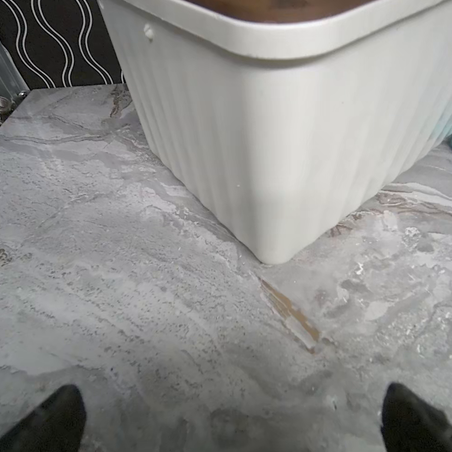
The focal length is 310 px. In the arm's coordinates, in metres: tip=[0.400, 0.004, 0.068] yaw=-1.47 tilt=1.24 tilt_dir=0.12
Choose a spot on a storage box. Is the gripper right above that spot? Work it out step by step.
Storage box: pixel (288, 115)
Going straight down, the gripper lands at: (242, 449)
Error right in the image ≈ 0.023 m
Error up in the image ≈ 0.078 m
Image right, in the arm's axes = (cos(yaw), sin(yaw)) = (cos(-1.47), sin(-1.47)) = (0.101, -0.995)
Image up, in the arm's axes = (-sin(yaw), cos(yaw)) = (0.995, 0.101)
Move = error right * image right + error up * image up = 0.023 * (0.101, -0.995) + 0.078 * (0.995, 0.101) = (0.080, -0.015) m
Target = tip + move = (0.400, 0.004) + (0.080, -0.015) = (0.480, -0.011) m
Distance to move = sqrt(0.080^2 + (-0.015)^2) = 0.081 m
Lined up (within 0.02 m)? 0.081 >= 0.02, so no
